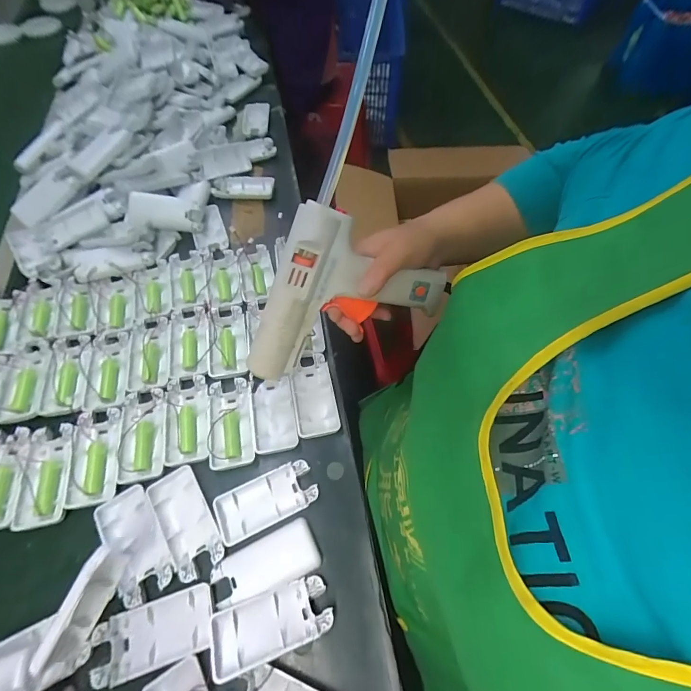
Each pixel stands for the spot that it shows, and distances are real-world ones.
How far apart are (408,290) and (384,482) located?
0.186 meters

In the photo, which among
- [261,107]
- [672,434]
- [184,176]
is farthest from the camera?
[261,107]

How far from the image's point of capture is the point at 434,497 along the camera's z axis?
0.257 metres

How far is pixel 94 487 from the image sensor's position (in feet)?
1.206

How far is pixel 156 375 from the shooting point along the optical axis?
427mm

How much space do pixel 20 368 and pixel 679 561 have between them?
578 mm

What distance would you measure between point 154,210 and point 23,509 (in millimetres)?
377

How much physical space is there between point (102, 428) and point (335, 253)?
1.033 ft

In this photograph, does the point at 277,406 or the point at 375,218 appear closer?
the point at 277,406

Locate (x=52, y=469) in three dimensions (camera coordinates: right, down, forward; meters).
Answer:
(-0.292, 0.123, 0.371)

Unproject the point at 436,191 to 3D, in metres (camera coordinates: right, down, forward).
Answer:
(0.215, -0.363, 0.858)

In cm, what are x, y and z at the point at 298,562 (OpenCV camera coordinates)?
(-4.2, 19.5, 33.9)

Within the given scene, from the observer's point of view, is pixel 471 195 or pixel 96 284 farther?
pixel 96 284

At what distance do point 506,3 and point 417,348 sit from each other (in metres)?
1.982

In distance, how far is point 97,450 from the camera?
38.4 centimetres

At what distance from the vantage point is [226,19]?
1.004 meters

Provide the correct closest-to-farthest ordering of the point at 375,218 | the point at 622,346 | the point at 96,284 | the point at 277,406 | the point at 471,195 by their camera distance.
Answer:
the point at 622,346
the point at 471,195
the point at 277,406
the point at 96,284
the point at 375,218

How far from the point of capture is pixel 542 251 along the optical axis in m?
0.240

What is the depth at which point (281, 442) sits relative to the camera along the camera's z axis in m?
0.395

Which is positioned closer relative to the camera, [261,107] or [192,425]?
[192,425]

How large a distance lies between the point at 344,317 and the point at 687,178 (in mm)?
260

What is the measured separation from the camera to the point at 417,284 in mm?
363

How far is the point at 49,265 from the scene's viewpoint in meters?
0.496
